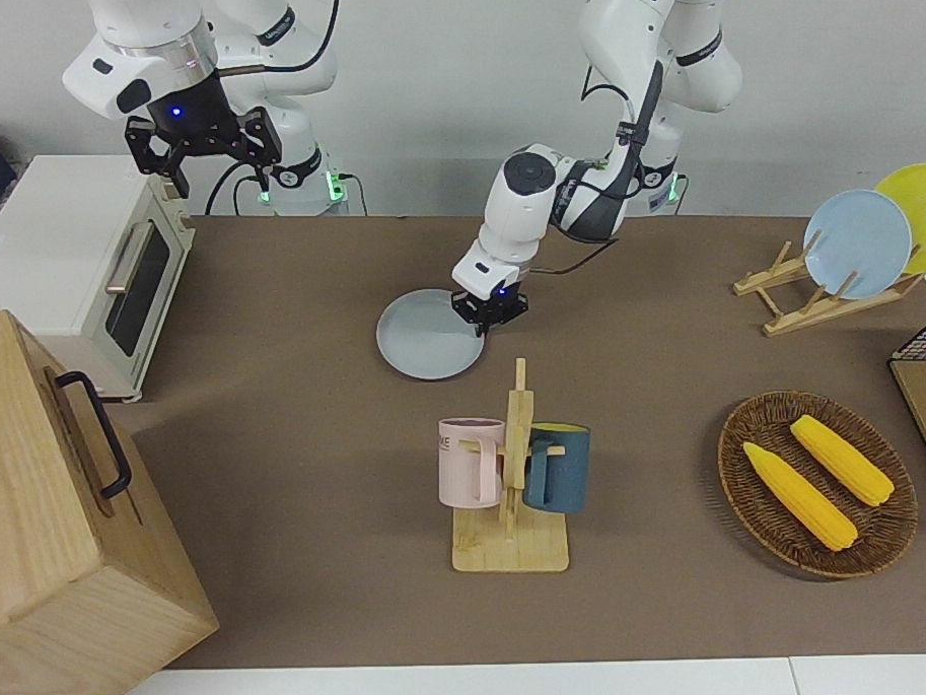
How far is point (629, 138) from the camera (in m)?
0.844
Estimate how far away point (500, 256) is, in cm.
87.4
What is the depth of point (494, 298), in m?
0.955
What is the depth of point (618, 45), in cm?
81.1
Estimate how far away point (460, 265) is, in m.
0.892
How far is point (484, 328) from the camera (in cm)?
106.1
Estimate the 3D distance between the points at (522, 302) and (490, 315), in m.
0.057
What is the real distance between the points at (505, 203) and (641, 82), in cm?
24.4
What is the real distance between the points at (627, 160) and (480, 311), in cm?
32.8
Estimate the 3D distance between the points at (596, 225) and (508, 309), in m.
0.235
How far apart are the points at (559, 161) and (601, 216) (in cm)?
10.1
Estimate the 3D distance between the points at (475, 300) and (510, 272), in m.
0.125
